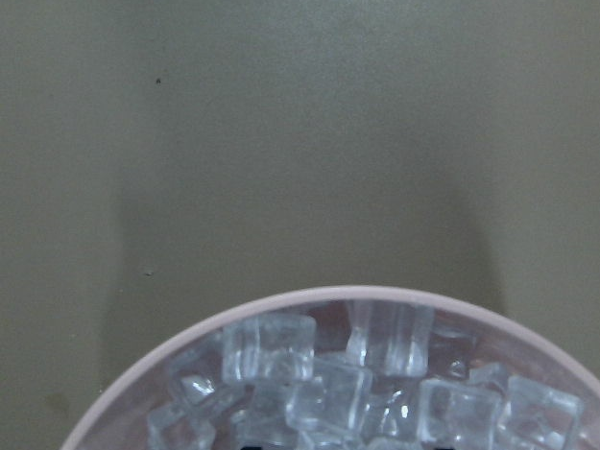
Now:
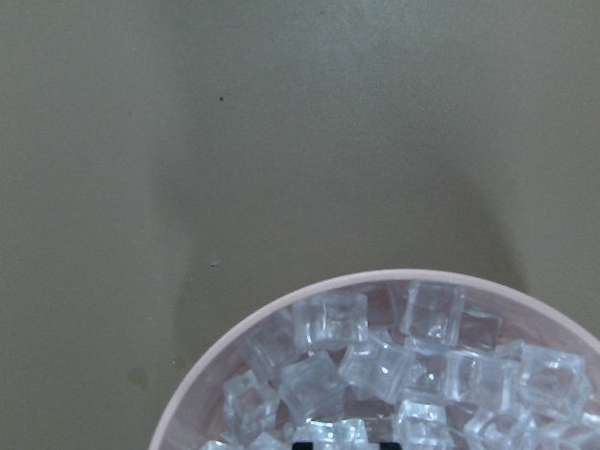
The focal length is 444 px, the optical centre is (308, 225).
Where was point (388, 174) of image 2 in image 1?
[352, 171]
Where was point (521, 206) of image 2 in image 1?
[500, 210]
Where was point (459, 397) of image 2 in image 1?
[430, 438]
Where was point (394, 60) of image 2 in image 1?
[359, 42]
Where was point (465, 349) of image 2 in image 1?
[435, 378]
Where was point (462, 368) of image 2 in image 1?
[434, 403]
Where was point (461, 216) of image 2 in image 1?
[433, 220]
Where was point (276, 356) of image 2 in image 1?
[206, 385]
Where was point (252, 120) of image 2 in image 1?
[195, 106]
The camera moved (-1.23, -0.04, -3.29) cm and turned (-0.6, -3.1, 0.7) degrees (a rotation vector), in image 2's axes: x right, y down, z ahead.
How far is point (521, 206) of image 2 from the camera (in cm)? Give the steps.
In image 1: (500, 210)
Lens distortion: small
With the camera's turn undone = (500, 210) rotated by (0.6, 3.1, -0.7) degrees = (529, 202)
Parallax in x = 529 - 521 = 8 px, too small to triangulate
Estimated depth ≈ 24.8 cm
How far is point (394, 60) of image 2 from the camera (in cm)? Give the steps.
In image 1: (359, 42)
Lens distortion: small
With the camera's turn undone = (359, 42) rotated by (0.6, 3.1, -0.7) degrees = (381, 34)
Parallax in y = 34 - 60 = -26 px
Pixels from centre = 34 - 225 = -191 px
Depth = (focal length × move down - pixels from centre × move ahead) / parallax = (444 × (-0.04) - (-191) × (-3.29)) / (-26) = (-17.76 - 628.39) / (-26) = -646.15 / (-26) = 24.9 cm
